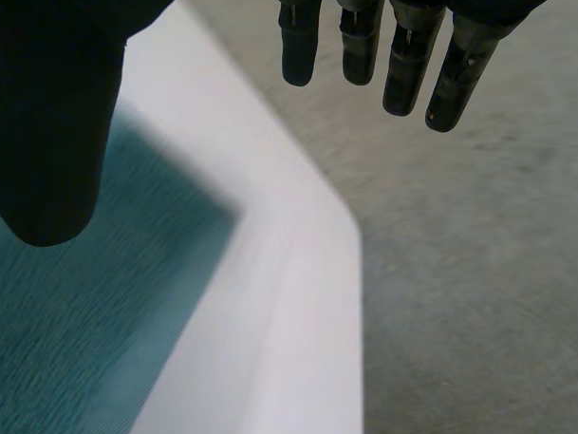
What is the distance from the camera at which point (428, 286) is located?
0.644m

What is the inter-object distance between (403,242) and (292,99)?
29.2 cm

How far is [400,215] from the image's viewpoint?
60.0cm

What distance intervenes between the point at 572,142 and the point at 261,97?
42.8 cm

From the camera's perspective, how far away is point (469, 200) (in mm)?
561

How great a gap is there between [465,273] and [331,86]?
14.62 inches

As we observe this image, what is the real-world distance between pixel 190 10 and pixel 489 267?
58.6cm

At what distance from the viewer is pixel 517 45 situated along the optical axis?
46.1cm

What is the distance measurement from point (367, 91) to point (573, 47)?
24.8 centimetres

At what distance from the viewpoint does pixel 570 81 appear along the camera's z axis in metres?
0.467

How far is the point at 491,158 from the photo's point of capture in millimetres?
528

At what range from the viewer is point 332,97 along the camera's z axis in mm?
544

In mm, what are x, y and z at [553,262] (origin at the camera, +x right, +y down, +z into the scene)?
(401, 69, 565)

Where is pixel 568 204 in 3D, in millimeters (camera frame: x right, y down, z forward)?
(397, -18, 528)

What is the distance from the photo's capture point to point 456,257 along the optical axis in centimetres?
60.8

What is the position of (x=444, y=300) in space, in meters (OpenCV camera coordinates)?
(0.269, 0.144, 0.647)

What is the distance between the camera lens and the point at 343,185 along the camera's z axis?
59.9 cm

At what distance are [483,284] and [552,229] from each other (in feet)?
0.434
